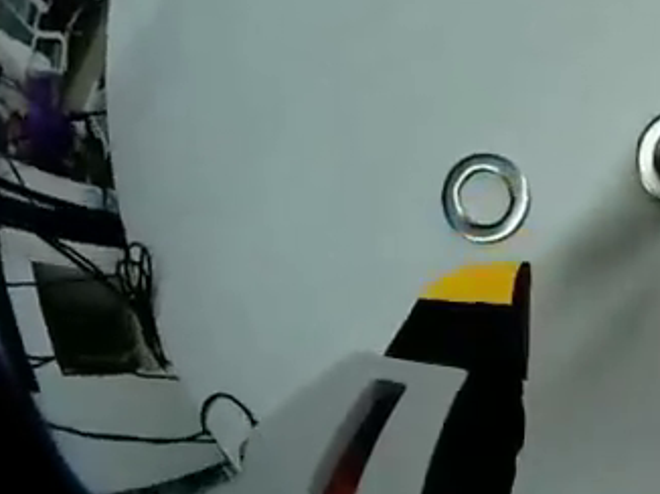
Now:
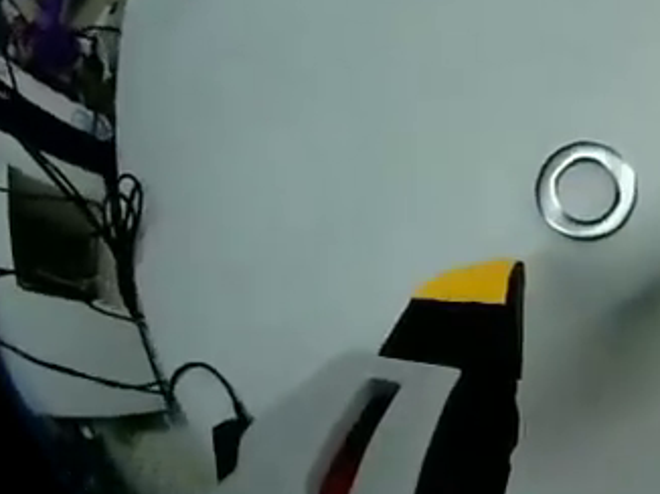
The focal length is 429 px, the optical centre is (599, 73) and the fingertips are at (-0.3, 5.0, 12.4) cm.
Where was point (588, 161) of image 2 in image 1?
[483, 171]
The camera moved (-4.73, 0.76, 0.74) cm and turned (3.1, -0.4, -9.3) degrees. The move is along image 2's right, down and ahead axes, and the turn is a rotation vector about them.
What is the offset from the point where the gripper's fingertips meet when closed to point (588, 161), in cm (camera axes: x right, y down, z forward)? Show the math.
Same point in image 1: (483, 171)
Lens distortion: small
With the camera's turn undone = (483, 171) rotated by (-3.1, 0.4, 9.3) degrees = (468, 175)
Shift in x = 468 - 588 = -120 px
Pixels from centre = 468 - 599 = -131 px
Depth = (focal length · move right - pixels from centre · move ahead) / shift = (429 · (-4.73) - (-131) · 0.74) / (-120) = (-2029.17 - (-96.94)) / (-120) = -1932.23 / (-120) = 16.1 cm
Right of the camera = (x - centre x) · depth / focal length = (588 - 599) · 16.1 / 429 = -0.4 cm
Down from the camera = (y - centre y) · depth / focal length = (161 - 73) · 16.1 / 429 = 3.3 cm
Offset = (right, down, depth) - fingertips = (-0.4, 3.3, 16.1) - (-0.3, 5.0, 12.4) = (-0.1, -1.7, 3.7) cm
Would the fingertips close on that exact spot? no
